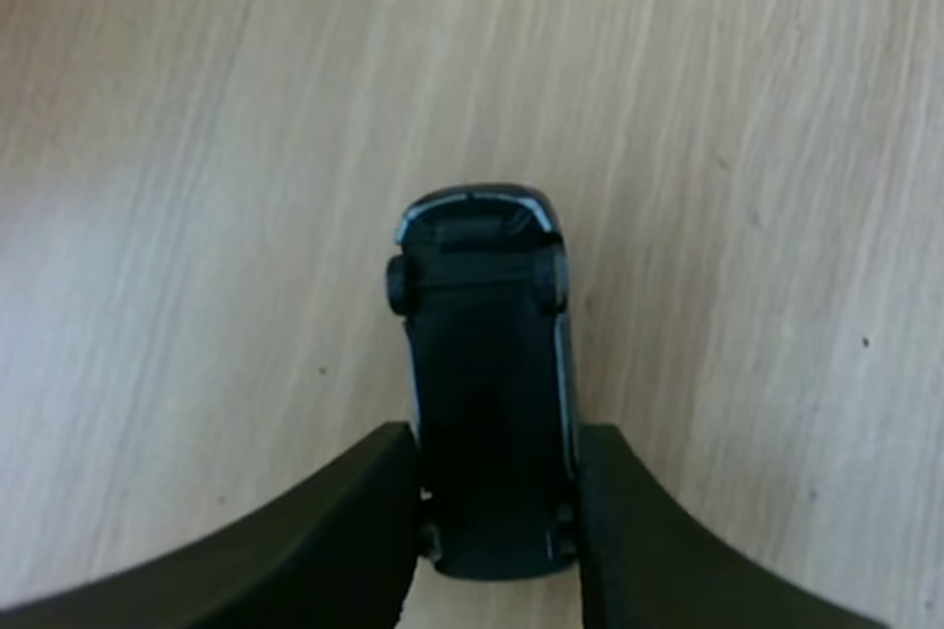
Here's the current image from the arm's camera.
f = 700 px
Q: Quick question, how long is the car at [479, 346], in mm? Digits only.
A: 64
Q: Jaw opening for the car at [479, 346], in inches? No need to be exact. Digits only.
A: 1
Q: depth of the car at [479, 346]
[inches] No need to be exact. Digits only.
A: 4
